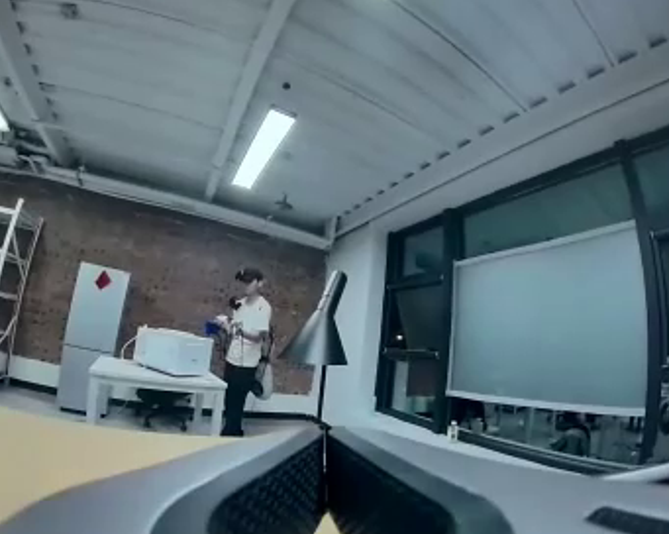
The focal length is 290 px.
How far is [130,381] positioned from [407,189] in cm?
286.7

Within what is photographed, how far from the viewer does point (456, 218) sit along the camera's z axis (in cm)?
288.3

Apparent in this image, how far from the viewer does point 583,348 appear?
161.0cm

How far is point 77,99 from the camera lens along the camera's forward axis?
196.4 centimetres

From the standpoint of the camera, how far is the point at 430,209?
3.014m

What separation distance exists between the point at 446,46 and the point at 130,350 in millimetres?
3992

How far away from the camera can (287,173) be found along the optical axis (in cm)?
316.9

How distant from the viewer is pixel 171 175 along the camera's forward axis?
331.9cm

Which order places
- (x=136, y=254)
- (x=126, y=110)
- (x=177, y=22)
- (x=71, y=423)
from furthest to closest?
(x=136, y=254), (x=126, y=110), (x=177, y=22), (x=71, y=423)

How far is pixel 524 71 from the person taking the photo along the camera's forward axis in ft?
5.146

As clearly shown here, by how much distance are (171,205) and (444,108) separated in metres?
3.044

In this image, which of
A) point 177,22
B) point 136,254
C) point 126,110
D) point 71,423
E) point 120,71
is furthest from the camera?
point 136,254

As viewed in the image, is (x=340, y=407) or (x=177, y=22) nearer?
(x=177, y=22)

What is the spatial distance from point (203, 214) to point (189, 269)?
70.9cm

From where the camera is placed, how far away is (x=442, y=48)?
1.547 metres

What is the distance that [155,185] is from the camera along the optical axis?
350.3 centimetres

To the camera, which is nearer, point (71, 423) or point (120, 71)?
point (71, 423)

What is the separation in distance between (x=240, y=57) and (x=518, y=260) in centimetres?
254.3

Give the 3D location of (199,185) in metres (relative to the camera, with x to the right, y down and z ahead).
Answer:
(-1.716, -1.059, 3.511)

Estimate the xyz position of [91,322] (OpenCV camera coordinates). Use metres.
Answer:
(-2.330, 0.517, 2.300)

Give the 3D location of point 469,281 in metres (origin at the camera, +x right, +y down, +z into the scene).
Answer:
(1.220, 0.125, 2.552)

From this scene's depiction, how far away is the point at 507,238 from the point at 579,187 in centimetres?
73.3

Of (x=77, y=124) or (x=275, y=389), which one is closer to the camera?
(x=77, y=124)
